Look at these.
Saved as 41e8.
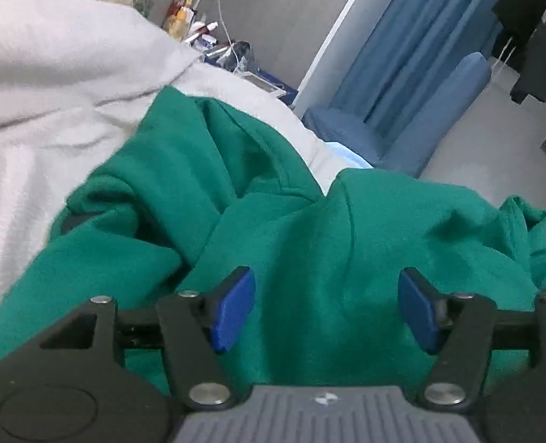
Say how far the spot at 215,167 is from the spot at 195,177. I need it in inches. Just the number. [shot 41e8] 0.8
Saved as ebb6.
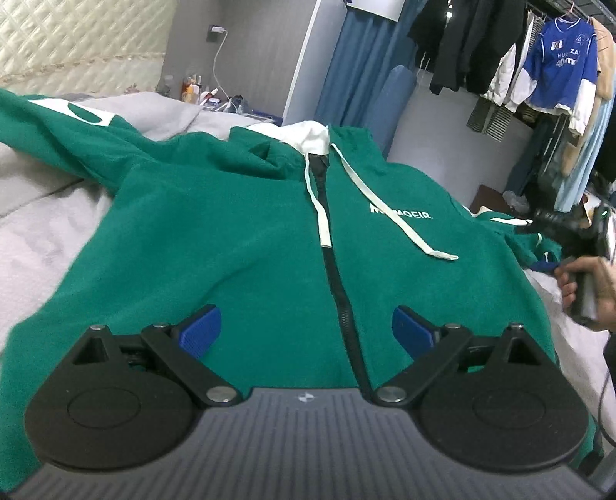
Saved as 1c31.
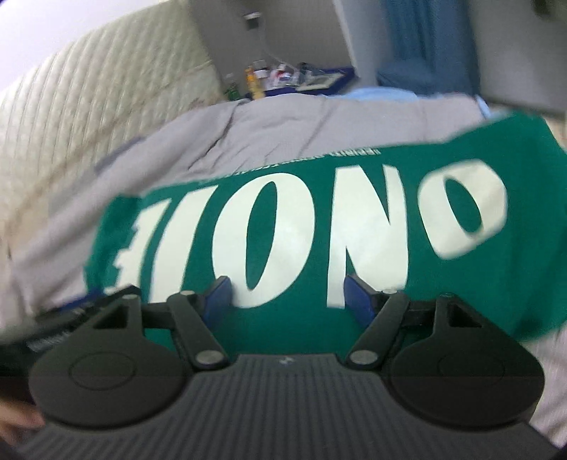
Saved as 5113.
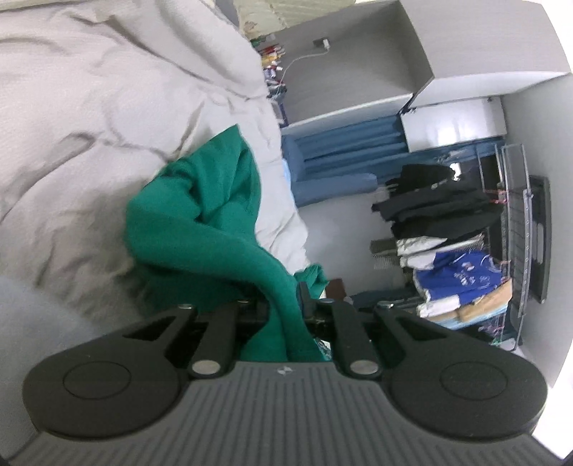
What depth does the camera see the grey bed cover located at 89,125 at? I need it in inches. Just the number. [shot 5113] 10.4
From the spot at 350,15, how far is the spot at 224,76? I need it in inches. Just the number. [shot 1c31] 28.3
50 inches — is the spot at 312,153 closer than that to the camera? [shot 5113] no
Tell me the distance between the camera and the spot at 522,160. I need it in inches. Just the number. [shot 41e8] 77.1
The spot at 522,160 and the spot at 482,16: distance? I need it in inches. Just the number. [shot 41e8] 34.0
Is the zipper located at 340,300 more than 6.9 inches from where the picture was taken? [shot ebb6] yes
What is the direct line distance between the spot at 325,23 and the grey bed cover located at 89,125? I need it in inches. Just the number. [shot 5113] 57.8
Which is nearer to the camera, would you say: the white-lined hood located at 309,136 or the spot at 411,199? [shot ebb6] spot at 411,199
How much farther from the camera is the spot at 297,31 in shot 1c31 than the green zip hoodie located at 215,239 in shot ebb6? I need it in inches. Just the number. 33.0
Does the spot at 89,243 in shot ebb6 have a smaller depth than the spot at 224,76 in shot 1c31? yes
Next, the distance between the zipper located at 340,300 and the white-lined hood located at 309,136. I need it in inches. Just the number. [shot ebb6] 15.7
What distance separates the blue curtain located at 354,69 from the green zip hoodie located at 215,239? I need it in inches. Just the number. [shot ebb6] 84.7
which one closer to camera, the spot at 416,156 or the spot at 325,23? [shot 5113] spot at 325,23
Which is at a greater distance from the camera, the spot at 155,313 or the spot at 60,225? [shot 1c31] spot at 60,225
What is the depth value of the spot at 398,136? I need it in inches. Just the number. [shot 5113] 92.0
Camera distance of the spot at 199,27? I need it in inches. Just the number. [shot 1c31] 36.3
